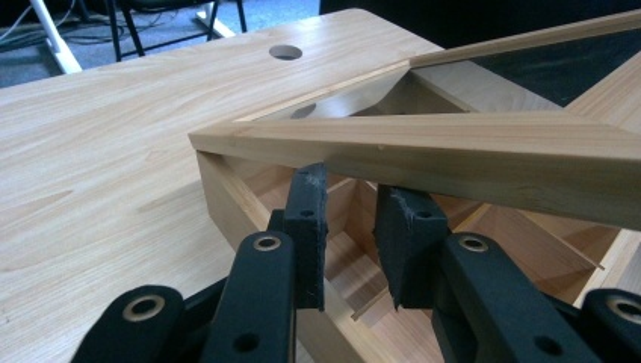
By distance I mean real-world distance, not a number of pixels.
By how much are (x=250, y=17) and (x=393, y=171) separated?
221.8 centimetres

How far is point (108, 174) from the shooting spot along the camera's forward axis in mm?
294

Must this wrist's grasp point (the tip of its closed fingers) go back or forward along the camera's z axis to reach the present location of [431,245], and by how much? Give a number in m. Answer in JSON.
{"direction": "back", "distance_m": 0.040}

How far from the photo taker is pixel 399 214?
80mm

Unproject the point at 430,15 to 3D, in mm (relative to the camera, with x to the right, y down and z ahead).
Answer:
(362, -550, 1080)

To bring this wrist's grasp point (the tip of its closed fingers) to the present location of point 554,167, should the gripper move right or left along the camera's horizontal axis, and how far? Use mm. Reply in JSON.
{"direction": "right", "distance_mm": 35}

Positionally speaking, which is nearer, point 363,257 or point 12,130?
point 363,257

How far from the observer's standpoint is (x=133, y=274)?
23.4 cm

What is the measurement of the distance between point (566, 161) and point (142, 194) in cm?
30.0

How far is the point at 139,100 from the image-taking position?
373 millimetres

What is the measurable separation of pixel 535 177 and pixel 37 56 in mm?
2017

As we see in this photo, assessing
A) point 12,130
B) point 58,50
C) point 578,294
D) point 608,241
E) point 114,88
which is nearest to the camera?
point 578,294

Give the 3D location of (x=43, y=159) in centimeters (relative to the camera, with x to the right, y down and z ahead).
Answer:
(-25.3, -2.0, 29.7)

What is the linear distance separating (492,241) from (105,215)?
288 millimetres

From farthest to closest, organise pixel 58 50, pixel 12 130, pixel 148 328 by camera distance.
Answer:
pixel 58 50 > pixel 12 130 > pixel 148 328

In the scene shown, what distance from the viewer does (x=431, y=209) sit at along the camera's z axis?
0.08m

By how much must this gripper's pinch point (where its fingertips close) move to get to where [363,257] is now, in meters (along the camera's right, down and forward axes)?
(0.024, 0.052, 0.144)

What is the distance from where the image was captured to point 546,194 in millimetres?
65

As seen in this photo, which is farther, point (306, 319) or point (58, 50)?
point (58, 50)

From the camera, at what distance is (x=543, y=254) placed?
0.21 m

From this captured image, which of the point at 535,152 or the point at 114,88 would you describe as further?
the point at 114,88

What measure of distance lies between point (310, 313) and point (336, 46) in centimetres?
45.0

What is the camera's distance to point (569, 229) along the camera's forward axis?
254 millimetres

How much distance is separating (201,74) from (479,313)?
44.1 centimetres

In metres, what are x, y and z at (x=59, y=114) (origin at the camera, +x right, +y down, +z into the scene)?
(-0.274, -0.071, 0.342)

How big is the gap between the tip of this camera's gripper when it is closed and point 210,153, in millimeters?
137

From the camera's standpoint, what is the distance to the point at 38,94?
1.179 feet
